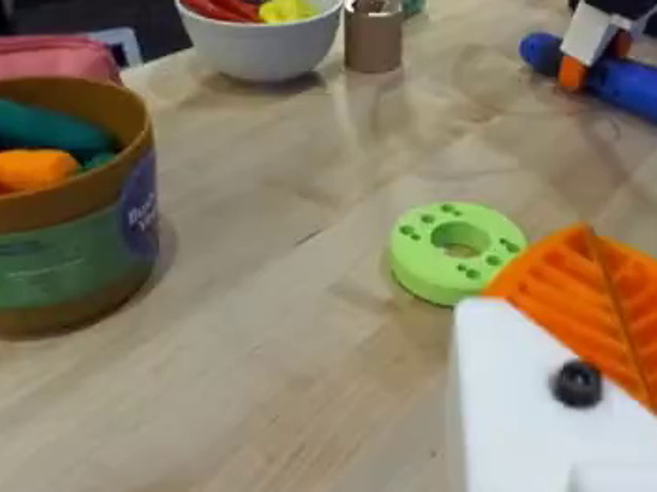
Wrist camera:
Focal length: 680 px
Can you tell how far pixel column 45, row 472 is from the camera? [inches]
13.3in.
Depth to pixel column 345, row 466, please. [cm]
Pixel column 345, row 466 sits about 33.0cm away.
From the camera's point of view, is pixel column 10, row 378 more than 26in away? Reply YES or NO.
NO
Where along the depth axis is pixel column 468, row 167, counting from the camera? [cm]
It's about 53.4cm away.
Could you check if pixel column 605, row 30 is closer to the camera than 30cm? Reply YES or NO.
NO
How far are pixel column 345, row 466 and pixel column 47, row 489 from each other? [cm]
13.3cm or so.
